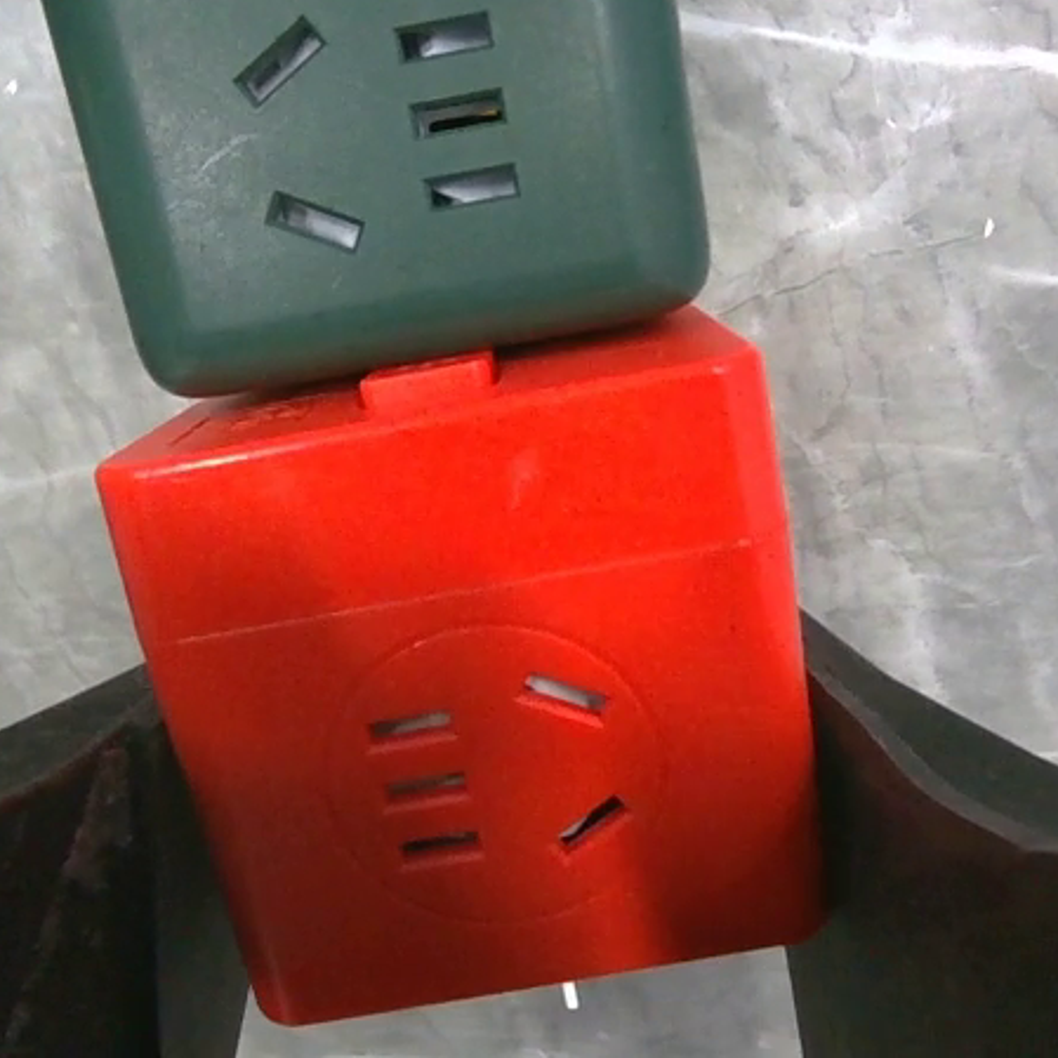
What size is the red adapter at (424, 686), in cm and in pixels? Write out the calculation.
True span ~ 5.7 cm
Opposite edges: (173, 736), (795, 614)
Apparent span = sqrt((795 - 173)**2 + (736 - 614)**2) = 634 px
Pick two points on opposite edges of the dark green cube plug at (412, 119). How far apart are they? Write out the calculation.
True span ~ 5.2 cm
Opposite edges: (87, 166), (684, 81)
Apparent span = sqrt((684 - 87)**2 + (166 - 81)**2) = 603 px
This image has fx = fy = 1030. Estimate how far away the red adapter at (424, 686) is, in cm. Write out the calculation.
Depth = focal length * true span / apparent span = 1030 * 5.7 / 634 = 9.3 cm
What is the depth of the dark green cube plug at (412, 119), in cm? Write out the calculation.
Depth = focal length * true span / apparent span = 1030 * 5.2 / 603 = 8.9 cm
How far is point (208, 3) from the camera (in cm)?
8.4
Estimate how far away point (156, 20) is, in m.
0.084
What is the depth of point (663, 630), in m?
0.091
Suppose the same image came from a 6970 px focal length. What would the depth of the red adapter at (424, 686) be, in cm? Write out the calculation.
Depth = focal length * true span / apparent span = 6970 * 5.7 / 634 = 62.7 cm
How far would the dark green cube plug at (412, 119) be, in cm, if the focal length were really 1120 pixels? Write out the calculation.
Depth = focal length * true span / apparent span = 1120 * 5.2 / 603 = 9.7 cm
